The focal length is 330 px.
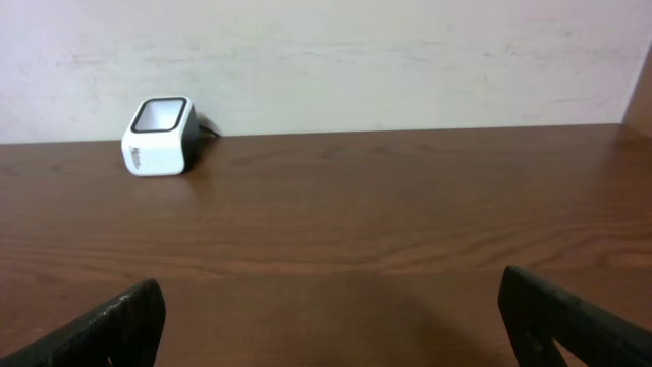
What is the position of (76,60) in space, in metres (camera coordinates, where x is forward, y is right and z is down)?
(0.550, -0.414, -0.204)

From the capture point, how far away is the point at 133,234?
0.378 metres

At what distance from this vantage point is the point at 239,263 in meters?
0.335

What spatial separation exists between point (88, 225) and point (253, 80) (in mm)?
328

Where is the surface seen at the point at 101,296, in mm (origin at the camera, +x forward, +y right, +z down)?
(305, -206, 106)

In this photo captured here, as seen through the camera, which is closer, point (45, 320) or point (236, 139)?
point (45, 320)

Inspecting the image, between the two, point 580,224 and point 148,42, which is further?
point 148,42

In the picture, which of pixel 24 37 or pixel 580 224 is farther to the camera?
pixel 24 37

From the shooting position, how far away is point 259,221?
392 millimetres

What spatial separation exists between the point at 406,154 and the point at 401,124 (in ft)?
0.332

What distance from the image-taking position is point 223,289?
0.307 meters

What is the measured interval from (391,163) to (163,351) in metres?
0.371

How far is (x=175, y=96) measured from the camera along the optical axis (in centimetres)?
58.1

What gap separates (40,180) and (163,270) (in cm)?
32.9

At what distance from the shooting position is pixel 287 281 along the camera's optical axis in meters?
0.311

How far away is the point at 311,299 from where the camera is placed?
0.292 m

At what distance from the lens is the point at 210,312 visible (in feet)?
0.937

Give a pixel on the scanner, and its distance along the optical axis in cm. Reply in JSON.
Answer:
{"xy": [159, 137], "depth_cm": 46.9}
